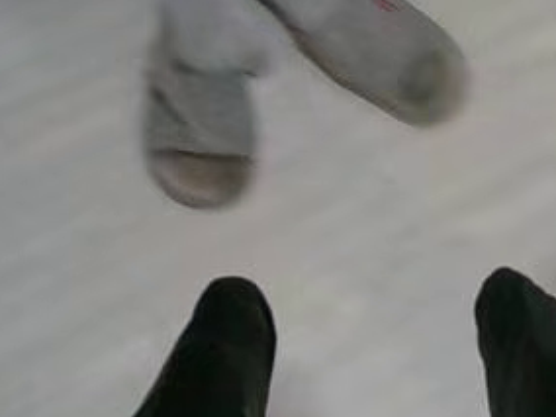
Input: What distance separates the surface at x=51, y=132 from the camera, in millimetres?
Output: 809 mm.
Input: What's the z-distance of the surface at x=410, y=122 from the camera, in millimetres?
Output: 788 mm.
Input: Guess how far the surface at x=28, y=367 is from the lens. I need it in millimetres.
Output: 718 mm.
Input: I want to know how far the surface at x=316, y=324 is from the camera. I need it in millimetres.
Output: 709 mm.
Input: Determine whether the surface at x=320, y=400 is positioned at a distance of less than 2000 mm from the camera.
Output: Yep.
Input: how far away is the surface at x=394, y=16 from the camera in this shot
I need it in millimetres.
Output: 774 mm.
